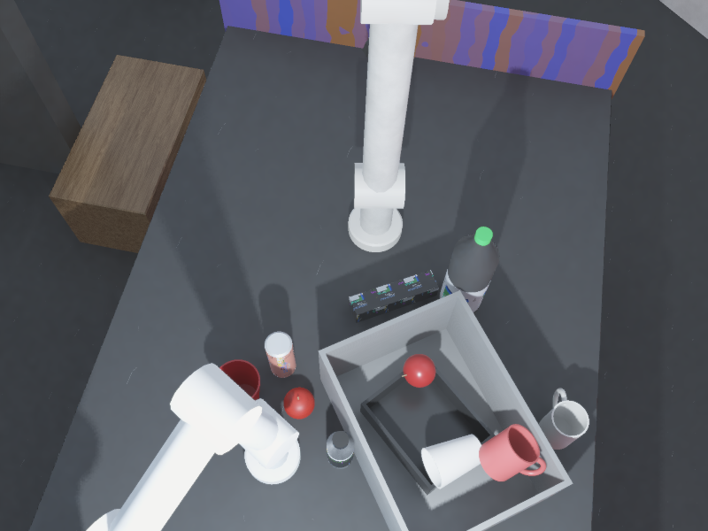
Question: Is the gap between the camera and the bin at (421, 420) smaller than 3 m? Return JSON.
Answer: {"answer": true}

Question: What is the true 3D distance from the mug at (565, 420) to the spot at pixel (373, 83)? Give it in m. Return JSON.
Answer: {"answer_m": 0.78}

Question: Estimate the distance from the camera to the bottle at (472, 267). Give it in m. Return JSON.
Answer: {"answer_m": 1.29}

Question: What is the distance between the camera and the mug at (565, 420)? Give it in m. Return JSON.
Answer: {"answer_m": 1.40}

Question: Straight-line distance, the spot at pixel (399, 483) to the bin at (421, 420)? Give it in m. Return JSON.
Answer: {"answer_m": 0.13}

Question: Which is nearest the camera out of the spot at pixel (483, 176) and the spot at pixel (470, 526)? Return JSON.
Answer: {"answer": "spot at pixel (470, 526)"}

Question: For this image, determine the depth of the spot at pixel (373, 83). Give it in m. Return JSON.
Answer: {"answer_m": 1.13}

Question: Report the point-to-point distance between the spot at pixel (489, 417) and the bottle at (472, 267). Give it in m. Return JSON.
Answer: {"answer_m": 0.33}

